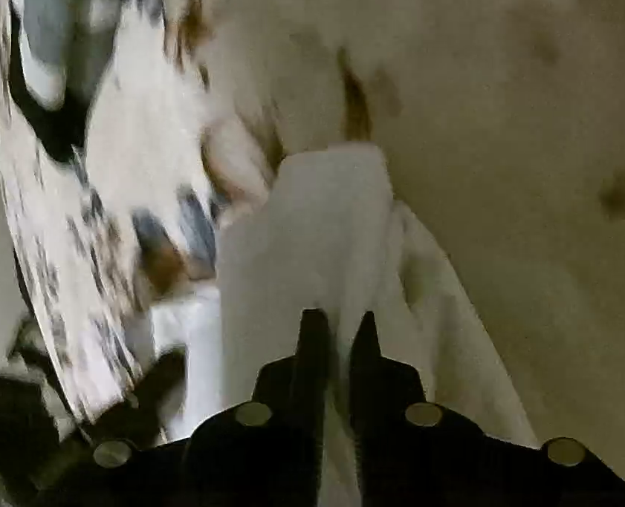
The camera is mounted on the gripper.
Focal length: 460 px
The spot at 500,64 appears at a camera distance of 12.0 centimeters.
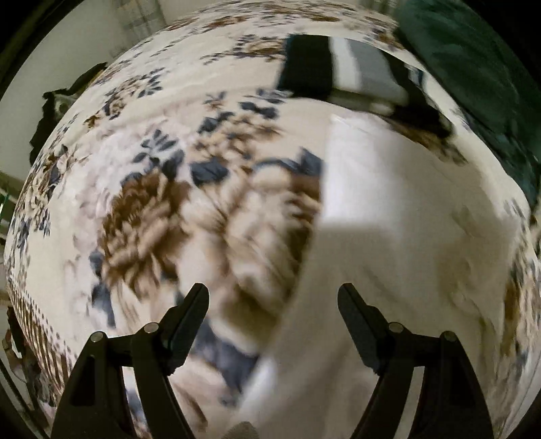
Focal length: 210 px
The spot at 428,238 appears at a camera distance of 19.0 centimeters.
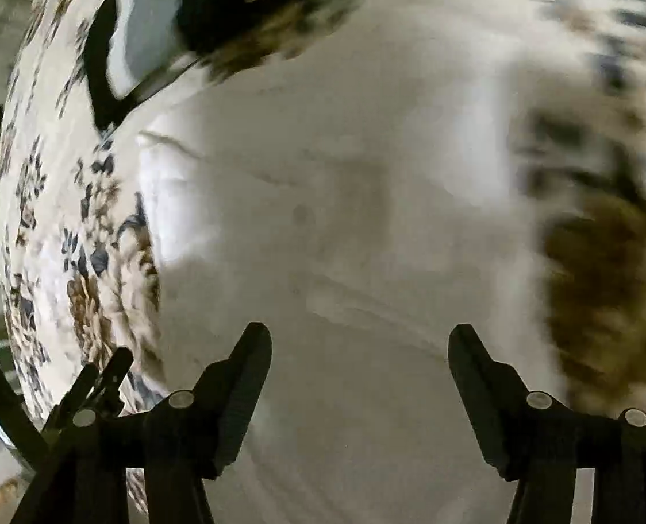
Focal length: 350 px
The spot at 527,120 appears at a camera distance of 20.4 centimeters.
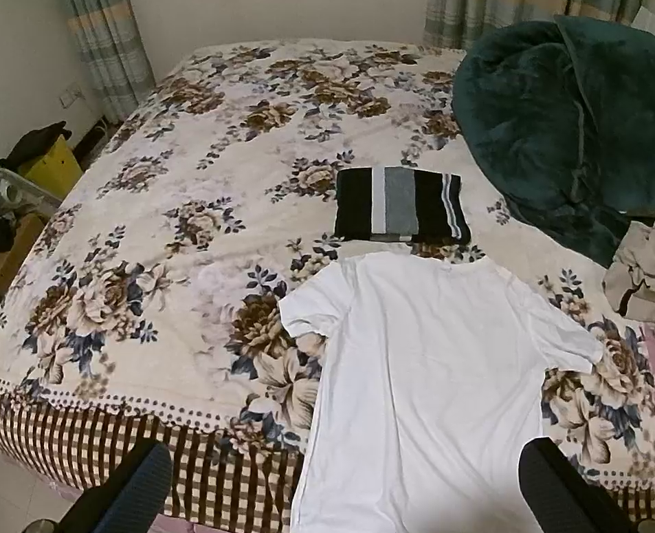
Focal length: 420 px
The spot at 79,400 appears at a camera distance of 71.8 centimeters.
